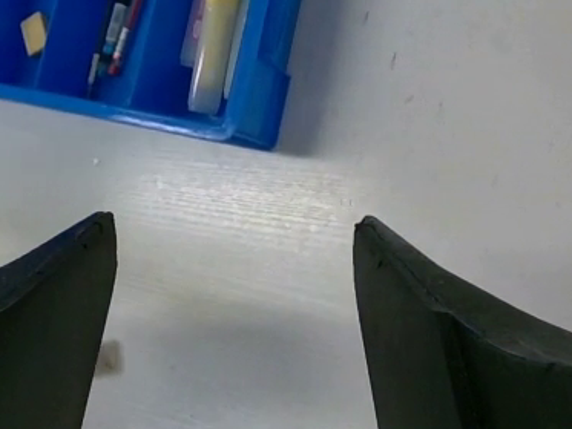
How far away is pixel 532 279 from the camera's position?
0.367 metres

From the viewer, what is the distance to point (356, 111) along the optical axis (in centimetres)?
40.3

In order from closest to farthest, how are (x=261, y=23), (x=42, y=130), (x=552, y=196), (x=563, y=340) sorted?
(x=563, y=340) → (x=261, y=23) → (x=552, y=196) → (x=42, y=130)

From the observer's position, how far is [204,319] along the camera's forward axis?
435mm

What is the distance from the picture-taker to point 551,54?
1.197 ft

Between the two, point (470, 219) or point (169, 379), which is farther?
point (169, 379)

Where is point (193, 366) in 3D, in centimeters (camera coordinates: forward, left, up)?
(43.8, 6.6, -10.7)

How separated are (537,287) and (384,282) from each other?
285 mm

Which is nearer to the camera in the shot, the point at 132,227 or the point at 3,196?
the point at 132,227

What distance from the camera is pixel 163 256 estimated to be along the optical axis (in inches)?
17.61

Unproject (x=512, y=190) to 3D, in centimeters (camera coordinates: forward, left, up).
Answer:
(37.1, -13.7, 1.5)

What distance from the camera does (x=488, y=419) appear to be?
6.5 cm

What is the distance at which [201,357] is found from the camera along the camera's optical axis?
43.5 cm

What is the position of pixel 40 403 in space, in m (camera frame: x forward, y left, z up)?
(0.100, 0.040, -0.031)

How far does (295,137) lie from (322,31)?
7.7cm

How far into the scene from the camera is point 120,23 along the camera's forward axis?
1.483 feet

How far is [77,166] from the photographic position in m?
0.475

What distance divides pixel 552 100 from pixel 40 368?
345mm

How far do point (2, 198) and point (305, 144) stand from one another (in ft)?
0.887

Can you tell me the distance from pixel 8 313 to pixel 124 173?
385 mm

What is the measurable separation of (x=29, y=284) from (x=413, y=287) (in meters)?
0.062

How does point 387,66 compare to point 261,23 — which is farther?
point 387,66

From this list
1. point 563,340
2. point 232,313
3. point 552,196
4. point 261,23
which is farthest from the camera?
point 232,313
